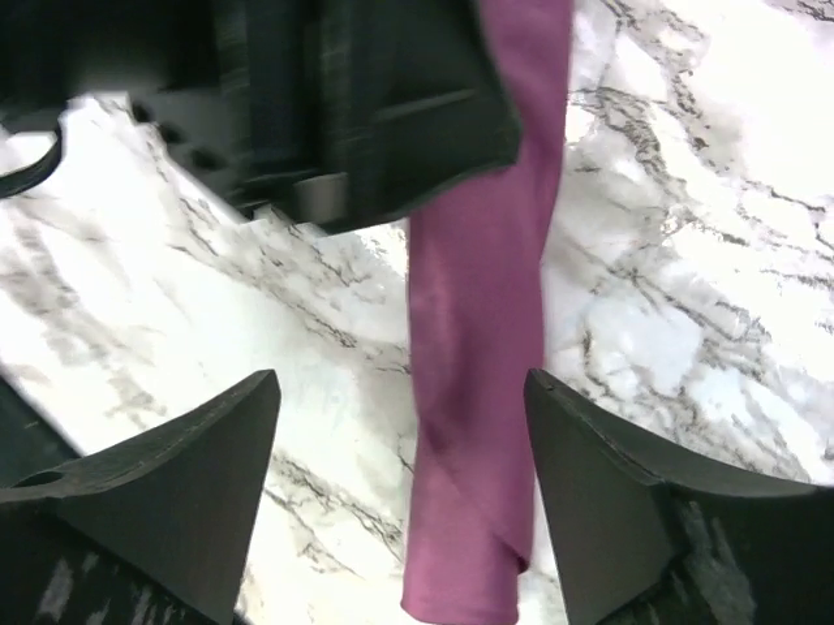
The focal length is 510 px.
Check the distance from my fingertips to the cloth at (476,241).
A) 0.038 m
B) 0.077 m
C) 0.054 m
C

